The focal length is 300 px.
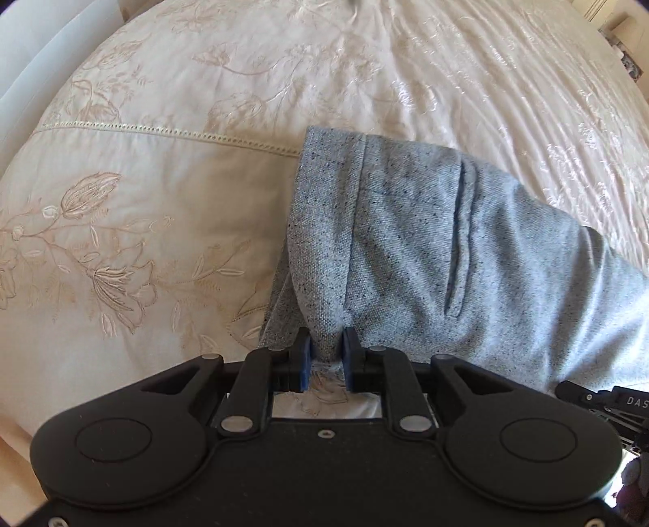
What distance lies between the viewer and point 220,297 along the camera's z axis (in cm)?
17.0

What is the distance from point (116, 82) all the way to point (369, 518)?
33.9cm

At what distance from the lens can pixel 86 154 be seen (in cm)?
17.1

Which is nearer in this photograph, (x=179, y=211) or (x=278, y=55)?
(x=179, y=211)

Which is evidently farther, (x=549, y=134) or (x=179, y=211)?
(x=549, y=134)

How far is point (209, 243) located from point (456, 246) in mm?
151

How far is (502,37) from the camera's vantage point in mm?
354

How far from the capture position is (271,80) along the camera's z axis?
219 millimetres

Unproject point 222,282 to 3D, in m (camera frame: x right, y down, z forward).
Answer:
(-0.064, 0.009, 0.172)

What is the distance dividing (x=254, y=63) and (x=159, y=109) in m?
0.10

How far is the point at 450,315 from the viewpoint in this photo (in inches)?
6.50

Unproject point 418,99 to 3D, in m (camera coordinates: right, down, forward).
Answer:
(0.085, -0.159, 0.246)

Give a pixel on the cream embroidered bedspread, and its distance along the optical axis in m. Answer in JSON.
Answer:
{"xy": [142, 194], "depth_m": 0.175}

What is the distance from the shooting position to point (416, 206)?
0.17 metres

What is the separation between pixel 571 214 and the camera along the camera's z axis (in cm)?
25.6

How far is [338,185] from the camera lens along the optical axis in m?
0.17

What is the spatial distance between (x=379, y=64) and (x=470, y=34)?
0.783 feet

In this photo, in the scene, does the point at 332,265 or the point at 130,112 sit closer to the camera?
the point at 332,265
